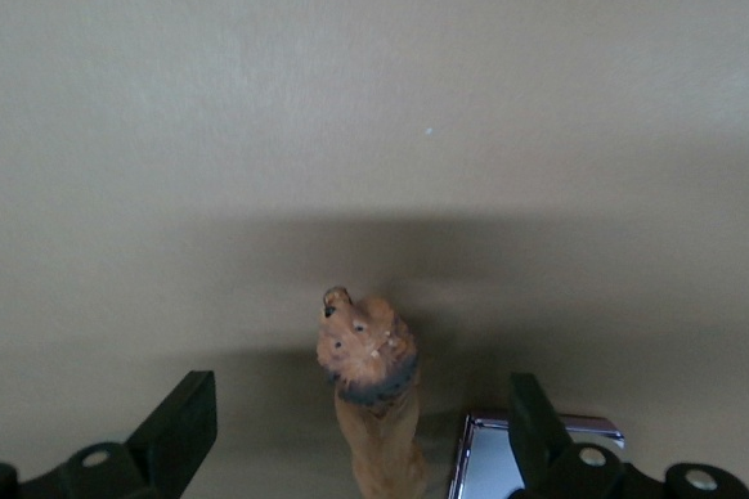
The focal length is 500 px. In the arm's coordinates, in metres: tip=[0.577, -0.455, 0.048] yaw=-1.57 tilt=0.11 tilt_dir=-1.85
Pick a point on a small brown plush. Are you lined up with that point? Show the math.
Small brown plush: at (367, 351)
Spot straight below the gripper: (363, 384)
Error right in the picture ≈ 0.001 m
Error up in the picture ≈ 0.015 m
Picture right, in the arm's axes = (cos(yaw), sin(yaw)) = (cos(-1.57), sin(-1.57)) = (0.001, -1.000)
Picture up, in the arm's axes = (-sin(yaw), cos(yaw)) = (1.000, 0.001)
Move = error right × picture right + error up × picture up = 0.001 × (0.001, -1.000) + 0.015 × (1.000, 0.001) = (0.015, -0.001) m
Target = tip + move = (0.577, -0.455) + (0.015, -0.001) = (0.592, -0.456) m
Length of the move = √(0.015² + (-0.001)²) = 0.015 m
Lined up (within 0.02 m)? 0.015 < 0.02, so yes
